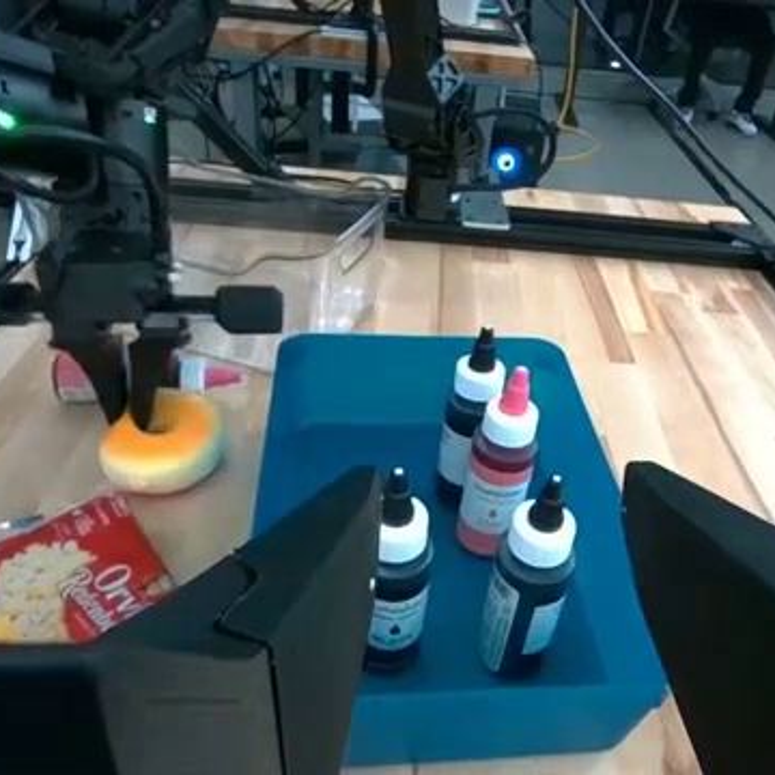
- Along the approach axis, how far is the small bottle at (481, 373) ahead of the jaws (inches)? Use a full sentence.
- Along the tool axis, the small bottle at (481, 373) sits beyond the tool tip by 10.3 inches.
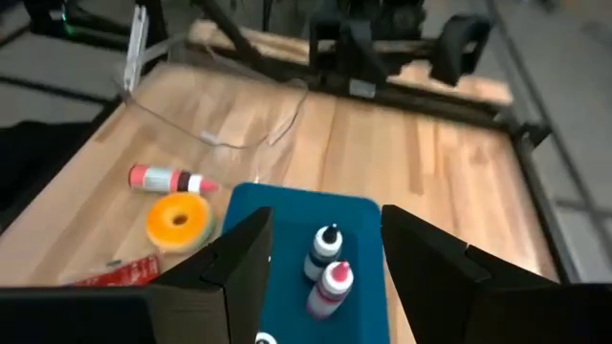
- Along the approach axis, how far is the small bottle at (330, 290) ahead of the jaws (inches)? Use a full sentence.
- Along the tool axis, the small bottle at (330, 290) sits beyond the tool tip by 5.5 inches.
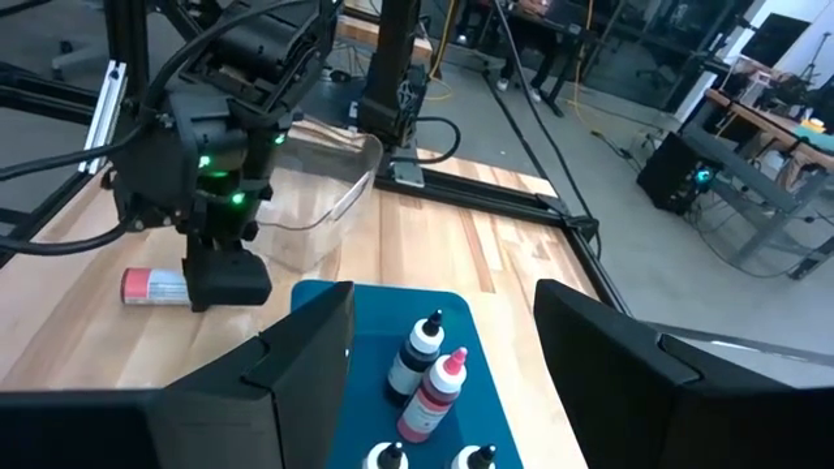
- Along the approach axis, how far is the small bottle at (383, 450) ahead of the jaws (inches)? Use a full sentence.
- Along the tool axis, the small bottle at (383, 450) sits beyond the tool tip by 4.3 inches.
